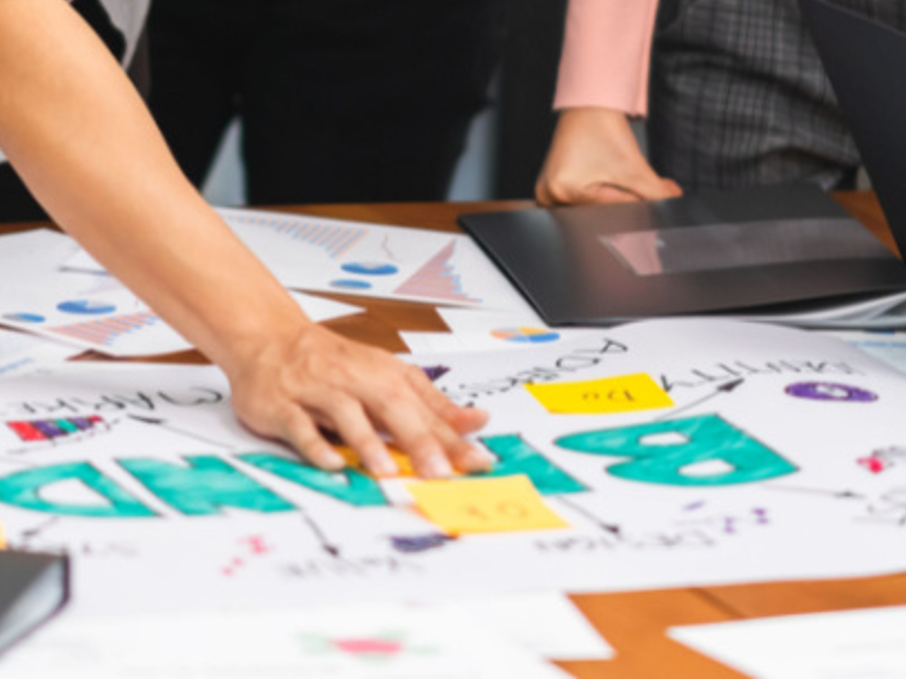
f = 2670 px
The yellow sticky note at (x=484, y=506) or the printed chart at (x=30, y=290): which one is nearer the camera?
Answer: Between the yellow sticky note at (x=484, y=506) and the printed chart at (x=30, y=290), the one closer to the camera is the yellow sticky note.
Estimate the camera's range to the dark notebook at (x=704, y=261). Use m.
Answer: From the lens, the dark notebook at (x=704, y=261) is about 1.71m away.
How far does the camera sit from the spot at pixel (x=323, y=533)? Use m.
Answer: The distance between the camera and the spot at pixel (x=323, y=533) comes out to 1.33m.
